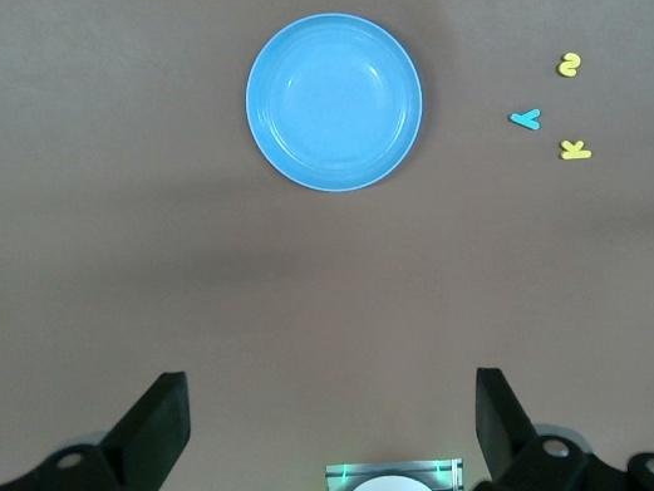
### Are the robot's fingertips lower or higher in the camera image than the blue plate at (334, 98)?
Lower.

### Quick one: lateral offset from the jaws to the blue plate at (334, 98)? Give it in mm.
26mm to the left.

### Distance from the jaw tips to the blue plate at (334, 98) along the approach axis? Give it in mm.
411mm.

